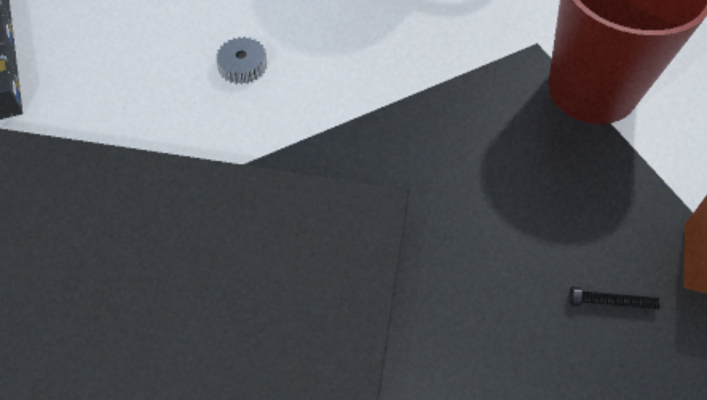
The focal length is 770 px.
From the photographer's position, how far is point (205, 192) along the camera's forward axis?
0.40 m

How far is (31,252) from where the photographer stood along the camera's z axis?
379 mm

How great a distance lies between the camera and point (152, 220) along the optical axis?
390 millimetres

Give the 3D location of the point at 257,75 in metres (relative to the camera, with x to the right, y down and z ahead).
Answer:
(-0.059, -0.076, 0.466)

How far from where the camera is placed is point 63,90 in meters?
0.46

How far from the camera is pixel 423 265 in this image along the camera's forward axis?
40.5cm

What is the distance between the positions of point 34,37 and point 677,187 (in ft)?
1.31

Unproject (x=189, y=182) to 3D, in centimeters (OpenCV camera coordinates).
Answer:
(-8.7, -0.9, 40.3)

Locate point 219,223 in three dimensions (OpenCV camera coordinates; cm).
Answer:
(-6.9, 1.2, 39.0)

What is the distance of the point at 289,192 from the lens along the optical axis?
0.40 metres

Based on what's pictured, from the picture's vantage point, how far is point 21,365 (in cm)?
34.8

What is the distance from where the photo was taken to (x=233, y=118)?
0.45m

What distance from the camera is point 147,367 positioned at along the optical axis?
35.0 cm
